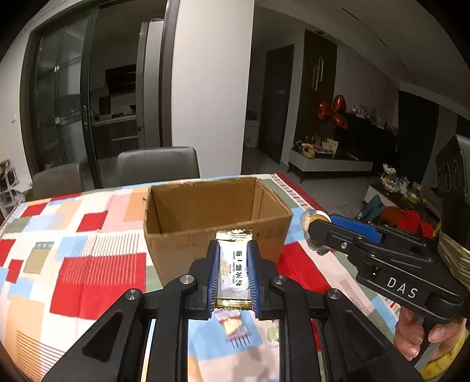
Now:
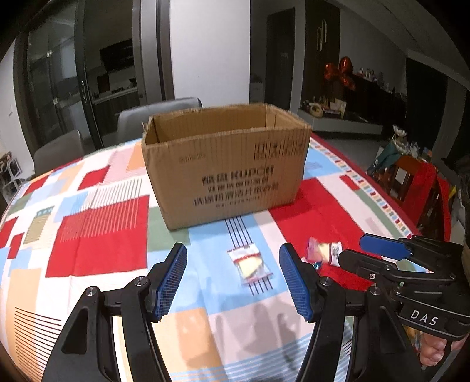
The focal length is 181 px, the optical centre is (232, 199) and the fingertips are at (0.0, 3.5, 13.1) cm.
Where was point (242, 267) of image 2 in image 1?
[226, 326]
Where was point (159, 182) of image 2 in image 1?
[158, 261]
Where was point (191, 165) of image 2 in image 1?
[186, 251]
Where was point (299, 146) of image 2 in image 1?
[279, 230]
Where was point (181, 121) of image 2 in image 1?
[177, 193]
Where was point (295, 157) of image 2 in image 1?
[276, 239]
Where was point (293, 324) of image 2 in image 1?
[266, 368]
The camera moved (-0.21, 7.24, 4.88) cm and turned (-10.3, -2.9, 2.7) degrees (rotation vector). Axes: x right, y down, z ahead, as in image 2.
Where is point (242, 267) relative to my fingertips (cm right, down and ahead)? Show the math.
In image 1: (226, 326)
Lens distortion: too large to triangulate
Estimated depth ≈ 23.0 cm
Right of the camera ≈ 1.3 cm
Down from the camera ≈ 9.0 cm
Offset = (right, down, depth) - fingertips = (1.3, 9.0, 23.0) - (0.0, 3.5, 13.1) = (1.3, 5.5, 9.9) cm
Would the fingertips close on that exact spot? no
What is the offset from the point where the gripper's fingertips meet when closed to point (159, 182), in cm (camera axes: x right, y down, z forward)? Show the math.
In image 1: (158, 261)
Lens distortion: too large to triangulate
Estimated depth ≈ 21.3 cm
Right of the camera ≈ -9.3 cm
Down from the camera ≈ -2.2 cm
Offset = (right, down, depth) - fingertips = (-9.3, -2.2, 21.3) - (0.0, 3.5, 13.1) = (-9.3, -5.7, 8.2) cm
Would the fingertips close on that exact spot? no
